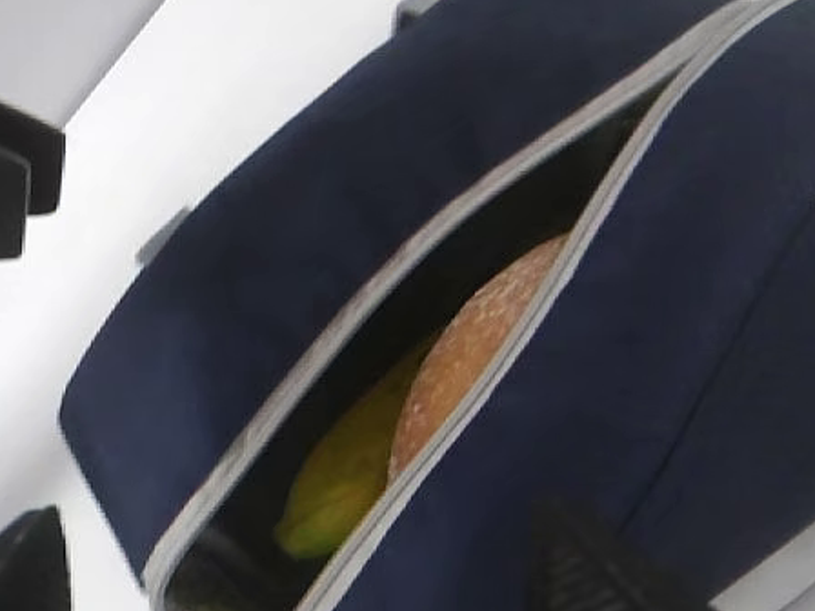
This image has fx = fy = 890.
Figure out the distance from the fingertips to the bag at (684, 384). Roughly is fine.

Right now, the bag at (684, 384) is 11 cm from the gripper tips.

